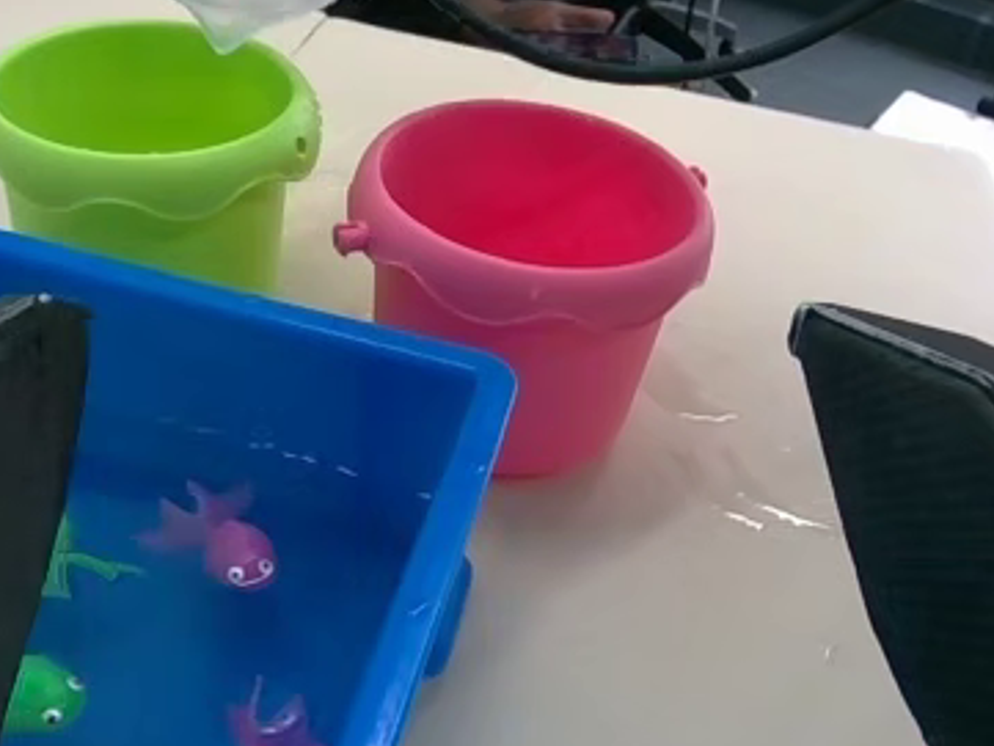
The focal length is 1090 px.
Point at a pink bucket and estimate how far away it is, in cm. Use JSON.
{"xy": [535, 235], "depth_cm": 37.3}
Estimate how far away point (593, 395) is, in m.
0.323
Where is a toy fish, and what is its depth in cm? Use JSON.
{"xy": [235, 549], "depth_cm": 29.9}
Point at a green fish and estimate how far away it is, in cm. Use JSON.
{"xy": [45, 703], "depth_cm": 25.4}
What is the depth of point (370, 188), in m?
0.303
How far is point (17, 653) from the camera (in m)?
0.079
